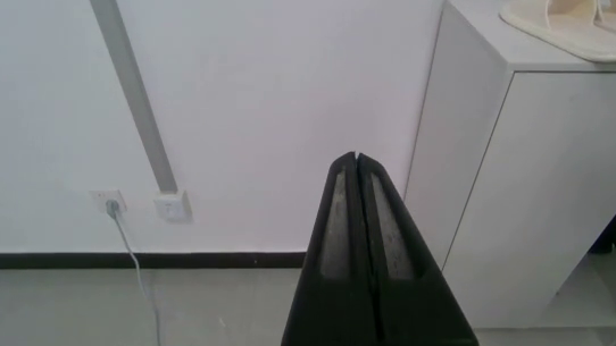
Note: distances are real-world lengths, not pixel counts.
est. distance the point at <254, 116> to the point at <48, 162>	0.401 metres
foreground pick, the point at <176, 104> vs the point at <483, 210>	the point at <483, 210>
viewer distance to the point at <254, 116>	0.645 metres
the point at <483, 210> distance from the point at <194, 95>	0.476 metres
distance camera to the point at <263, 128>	0.659 metres
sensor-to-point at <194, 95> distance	0.623 metres
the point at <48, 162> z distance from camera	0.704 metres
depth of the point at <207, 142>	0.677 metres
